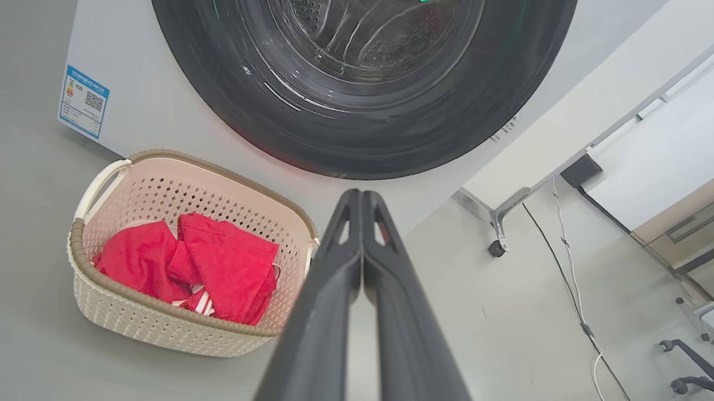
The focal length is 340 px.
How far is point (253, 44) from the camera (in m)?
0.429
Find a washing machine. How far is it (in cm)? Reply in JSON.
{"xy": [331, 43], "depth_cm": 45.7}
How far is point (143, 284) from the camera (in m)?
0.379
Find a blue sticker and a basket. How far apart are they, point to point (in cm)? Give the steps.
Blue sticker: at (84, 99), depth ≈ 49.1 cm
Basket: at (167, 186), depth ≈ 45.5 cm
Offset across the image ≈ 19.7 cm
Depth offset = 49.1 - 45.5 = 3.6 cm
Distance = √(offset across the image² + depth offset²) = √(19.7² + 3.6²) = 20.0 cm
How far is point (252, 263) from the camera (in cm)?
44.5
